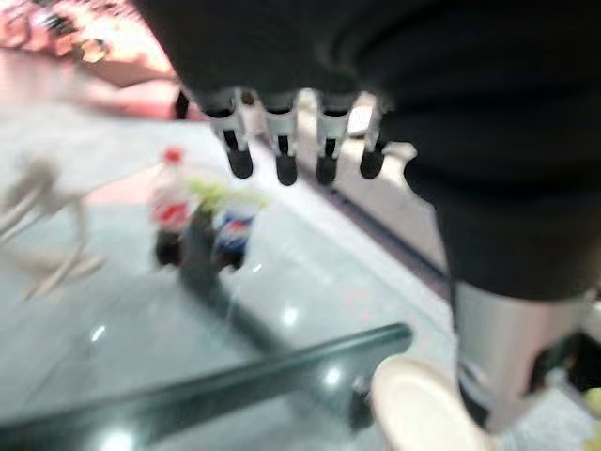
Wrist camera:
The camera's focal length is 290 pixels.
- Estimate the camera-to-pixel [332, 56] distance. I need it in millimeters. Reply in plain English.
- 68 mm or so.
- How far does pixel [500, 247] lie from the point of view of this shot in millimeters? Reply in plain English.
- Pixel [500, 247] sits about 56 mm away.
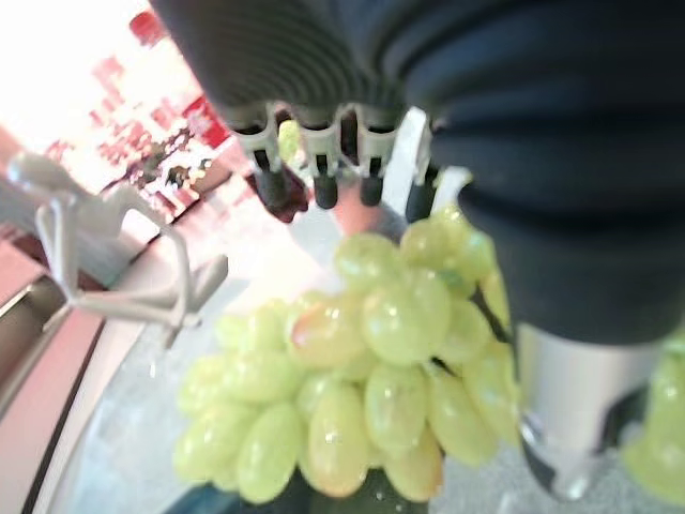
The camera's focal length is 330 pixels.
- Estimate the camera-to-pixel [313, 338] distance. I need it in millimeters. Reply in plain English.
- 111 mm or so.
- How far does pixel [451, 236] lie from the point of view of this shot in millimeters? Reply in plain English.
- Pixel [451, 236] sits about 119 mm away.
